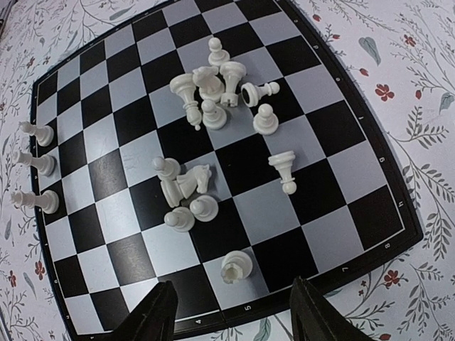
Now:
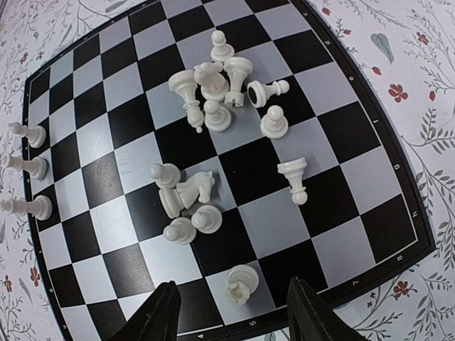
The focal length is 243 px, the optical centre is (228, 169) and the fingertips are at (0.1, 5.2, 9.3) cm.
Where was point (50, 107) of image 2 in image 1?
[58, 108]
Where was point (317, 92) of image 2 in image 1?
[306, 92]
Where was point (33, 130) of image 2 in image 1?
[42, 129]
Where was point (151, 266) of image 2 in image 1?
[152, 254]
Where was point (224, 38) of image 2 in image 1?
[220, 44]
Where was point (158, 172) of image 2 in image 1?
[160, 164]
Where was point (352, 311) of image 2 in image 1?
[344, 299]
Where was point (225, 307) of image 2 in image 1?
[221, 292]
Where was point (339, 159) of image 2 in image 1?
[326, 153]
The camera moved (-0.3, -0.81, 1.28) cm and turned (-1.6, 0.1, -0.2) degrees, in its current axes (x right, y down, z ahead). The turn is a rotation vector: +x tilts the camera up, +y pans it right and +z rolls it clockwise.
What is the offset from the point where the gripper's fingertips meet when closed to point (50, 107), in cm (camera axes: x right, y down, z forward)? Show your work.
Same point in image 1: (58, 108)
Lens distortion: too large to triangulate
Depth ≈ 17.1 cm
Right of the camera ≈ -15.8 cm
Down from the camera ≈ -5.5 cm
From the fingertips = (right, down, depth) - fingertips = (-15.8, -5.5, 17.1) - (0.1, 5.2, 9.3) = (-15.9, -10.7, 7.8) cm
Would the fingertips close on that exact spot? no
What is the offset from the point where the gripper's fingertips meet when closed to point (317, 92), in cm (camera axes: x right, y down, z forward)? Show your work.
Same point in image 1: (306, 92)
Lens distortion: too large to triangulate
Depth ≈ 13.8 cm
Right of the camera ≈ 5.5 cm
Down from the camera ≈ -4.7 cm
From the fingertips = (right, down, depth) - fingertips = (5.5, -4.7, 13.8) - (0.1, 5.2, 9.3) = (5.4, -9.9, 4.5) cm
Would the fingertips close on that exact spot? no
